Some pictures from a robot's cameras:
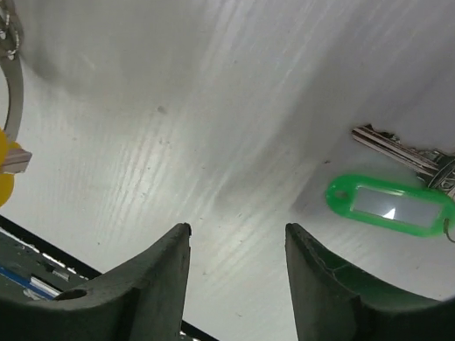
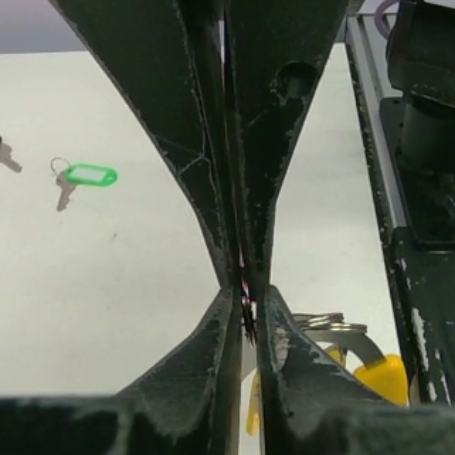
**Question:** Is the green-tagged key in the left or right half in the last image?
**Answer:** Left

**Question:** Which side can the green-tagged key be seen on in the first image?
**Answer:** Right

